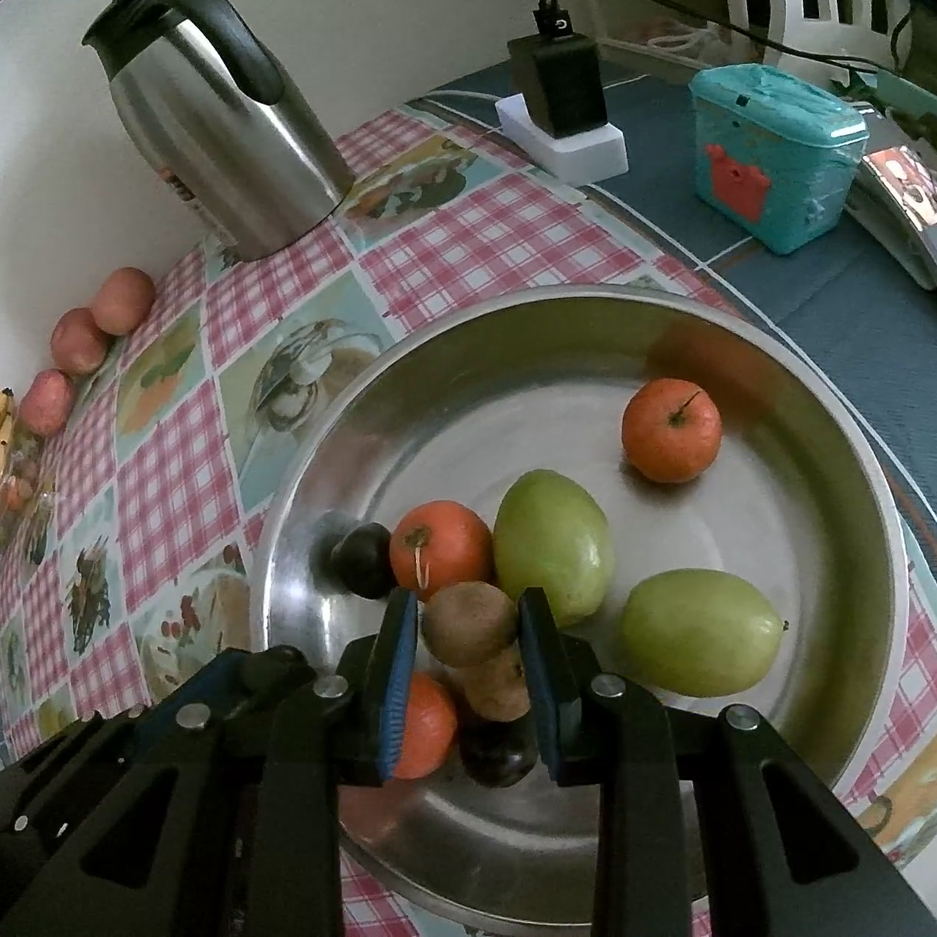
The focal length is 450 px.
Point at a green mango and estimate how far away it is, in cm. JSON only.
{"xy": [555, 543], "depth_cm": 12.9}
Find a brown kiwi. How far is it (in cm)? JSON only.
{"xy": [469, 622], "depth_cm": 11.5}
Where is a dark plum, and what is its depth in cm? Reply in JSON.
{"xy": [495, 752], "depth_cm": 12.4}
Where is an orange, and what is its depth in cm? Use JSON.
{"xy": [425, 724], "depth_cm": 12.8}
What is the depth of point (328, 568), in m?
0.18
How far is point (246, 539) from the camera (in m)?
0.21
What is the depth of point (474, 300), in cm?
21.6
